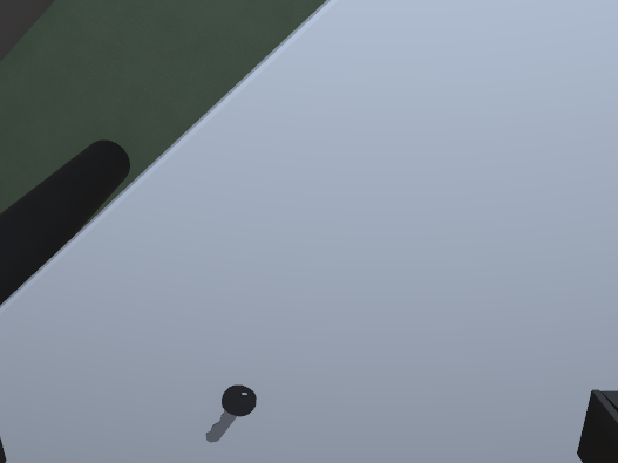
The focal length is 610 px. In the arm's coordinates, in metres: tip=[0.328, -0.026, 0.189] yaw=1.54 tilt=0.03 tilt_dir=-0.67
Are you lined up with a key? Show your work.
Key: pixel (232, 409)
Where the gripper would land: (294, 141)
Gap right in the image ≈ -0.034 m
Gap up in the image ≈ -0.147 m
Image right, in the arm's axes = (cos(yaw), sin(yaw)) = (cos(1.54), sin(1.54)) = (0.031, 1.000)
Image up, in the arm's axes = (-sin(yaw), cos(yaw)) = (-1.000, 0.031)
Move = gap right × image right + gap up × image up = -0.034 × (0.031, 1.000) + (-0.147) × (-1.000, 0.031) = (0.146, -0.039) m
Target = tip + move = (0.328, -0.026) + (0.146, -0.039) = (0.474, -0.065) m
Length of the move = √(0.146² + (-0.039)²) = 0.151 m
Lined up (within 0.02 m)? 0.151 ≥ 0.02, so no
